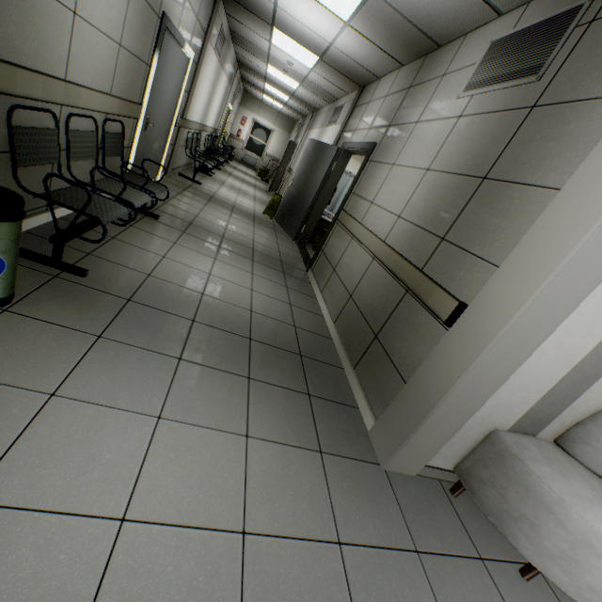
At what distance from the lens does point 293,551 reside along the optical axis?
1.36m

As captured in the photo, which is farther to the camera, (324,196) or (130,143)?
(324,196)

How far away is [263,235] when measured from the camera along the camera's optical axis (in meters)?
5.91

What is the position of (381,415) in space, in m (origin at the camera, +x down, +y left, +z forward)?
(0.85, -0.60, 2.23)

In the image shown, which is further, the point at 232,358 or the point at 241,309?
the point at 241,309

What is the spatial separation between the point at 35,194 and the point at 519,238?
3.14 metres

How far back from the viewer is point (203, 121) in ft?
26.8

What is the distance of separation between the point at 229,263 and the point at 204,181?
5041mm

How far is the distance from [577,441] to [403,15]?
4382 millimetres

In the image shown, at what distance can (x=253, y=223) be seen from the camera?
20.9 feet

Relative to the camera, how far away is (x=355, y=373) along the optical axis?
277 cm

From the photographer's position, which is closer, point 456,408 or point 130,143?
point 456,408

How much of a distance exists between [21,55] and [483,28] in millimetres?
3756

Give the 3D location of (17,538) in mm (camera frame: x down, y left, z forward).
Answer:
(797, 951, 1010)

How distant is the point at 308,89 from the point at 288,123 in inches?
354

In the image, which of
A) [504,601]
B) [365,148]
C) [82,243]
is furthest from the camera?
[365,148]

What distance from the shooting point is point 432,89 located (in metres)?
3.37

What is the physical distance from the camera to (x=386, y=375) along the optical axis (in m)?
2.38

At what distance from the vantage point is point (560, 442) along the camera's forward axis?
2.14m

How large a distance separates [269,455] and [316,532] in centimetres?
44

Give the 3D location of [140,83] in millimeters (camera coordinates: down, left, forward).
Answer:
(-2589, 1906, 3578)

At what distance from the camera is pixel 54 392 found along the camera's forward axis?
147cm

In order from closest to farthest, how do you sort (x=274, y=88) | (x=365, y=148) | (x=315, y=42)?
(x=365, y=148), (x=315, y=42), (x=274, y=88)
